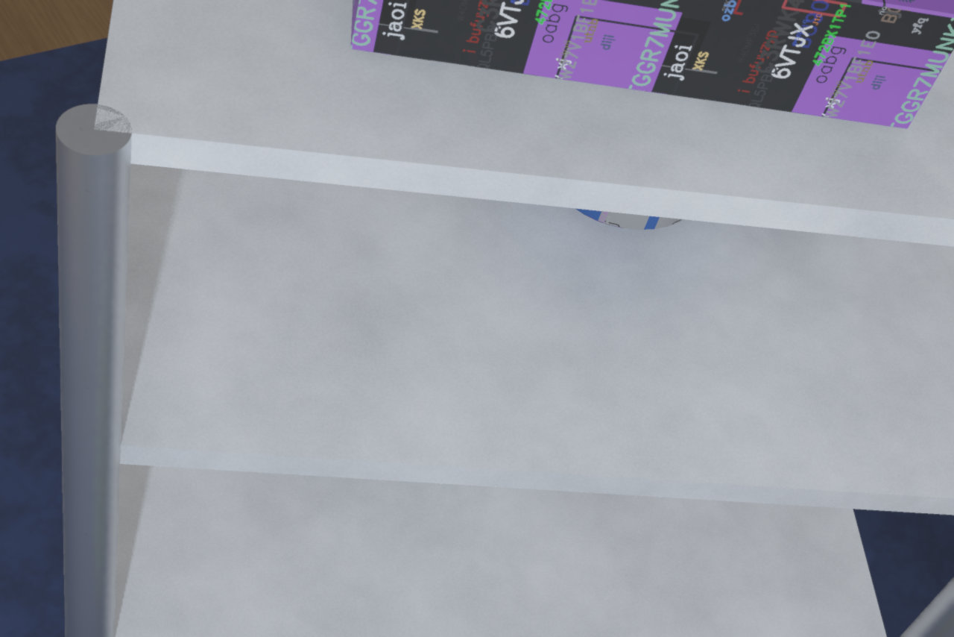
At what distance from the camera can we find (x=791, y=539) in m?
0.72

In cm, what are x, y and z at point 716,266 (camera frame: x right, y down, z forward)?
(10.2, -2.2, 61.7)

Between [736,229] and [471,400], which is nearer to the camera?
[471,400]

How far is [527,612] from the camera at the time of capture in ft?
2.17

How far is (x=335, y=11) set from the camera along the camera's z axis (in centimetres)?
44.0

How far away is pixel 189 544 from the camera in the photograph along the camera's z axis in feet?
2.13

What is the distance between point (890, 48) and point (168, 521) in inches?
15.06

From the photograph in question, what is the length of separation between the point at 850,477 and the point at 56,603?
1.466 ft

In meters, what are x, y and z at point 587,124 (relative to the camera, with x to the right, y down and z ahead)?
(0.033, -0.057, 0.431)

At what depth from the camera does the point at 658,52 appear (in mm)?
434

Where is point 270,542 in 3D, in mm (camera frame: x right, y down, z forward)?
(-93, 101, 658)

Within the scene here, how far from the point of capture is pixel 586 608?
67.0 cm

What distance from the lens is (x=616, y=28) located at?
1.399 feet

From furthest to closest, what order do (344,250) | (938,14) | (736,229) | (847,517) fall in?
(847,517), (736,229), (344,250), (938,14)

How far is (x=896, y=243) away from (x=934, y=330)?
0.05m

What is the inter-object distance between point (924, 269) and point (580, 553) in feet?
0.67

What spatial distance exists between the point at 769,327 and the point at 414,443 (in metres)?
0.17

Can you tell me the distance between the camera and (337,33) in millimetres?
434

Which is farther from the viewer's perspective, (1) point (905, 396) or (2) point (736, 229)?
(2) point (736, 229)

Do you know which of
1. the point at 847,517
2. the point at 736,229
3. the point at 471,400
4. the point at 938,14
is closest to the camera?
the point at 938,14

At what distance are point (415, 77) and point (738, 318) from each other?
0.22 meters

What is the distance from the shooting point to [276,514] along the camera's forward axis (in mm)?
668
